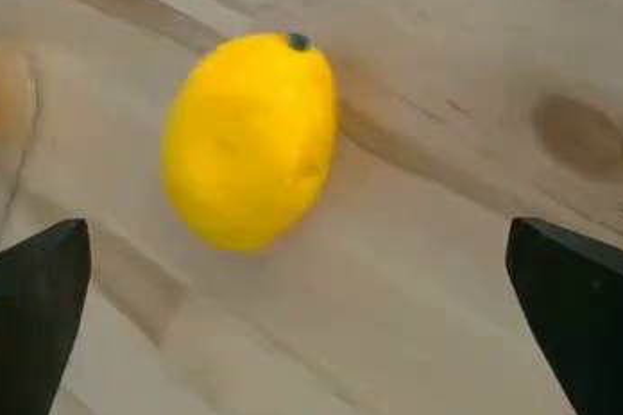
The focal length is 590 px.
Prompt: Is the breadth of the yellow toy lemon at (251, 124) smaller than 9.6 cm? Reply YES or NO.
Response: YES.

